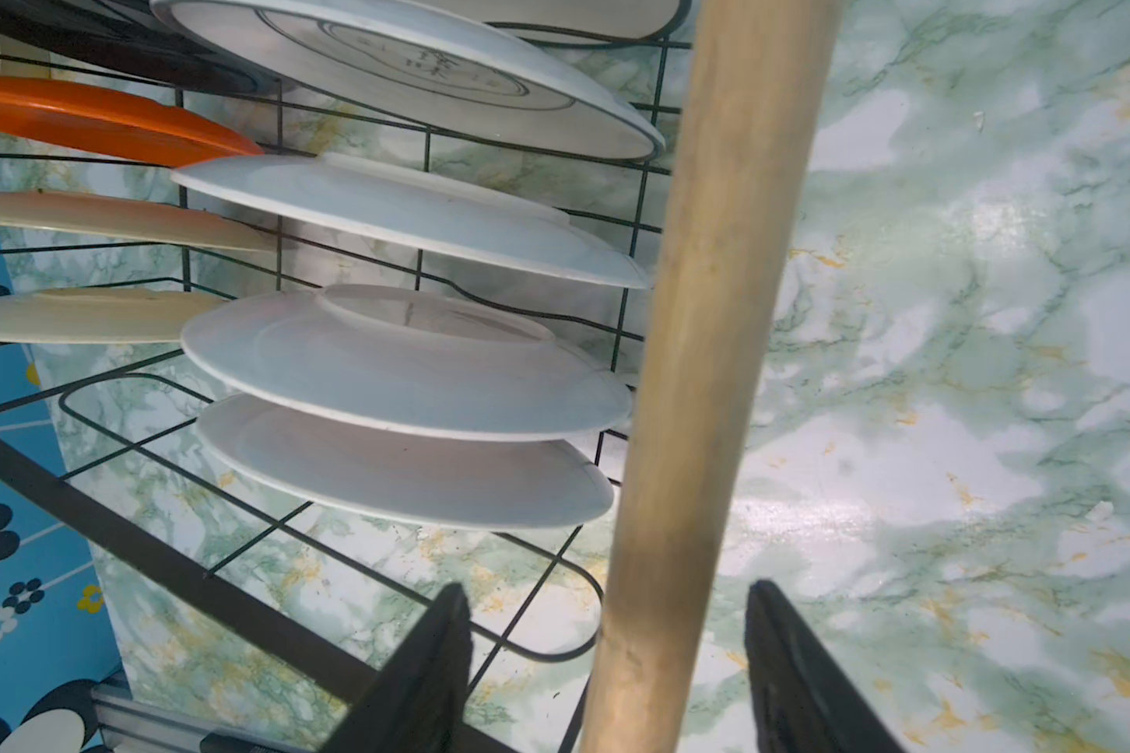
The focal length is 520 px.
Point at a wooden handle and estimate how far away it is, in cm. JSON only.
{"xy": [659, 622], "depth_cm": 8.9}
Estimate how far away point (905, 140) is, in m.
0.233
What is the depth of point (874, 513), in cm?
26.2
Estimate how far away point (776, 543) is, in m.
0.283
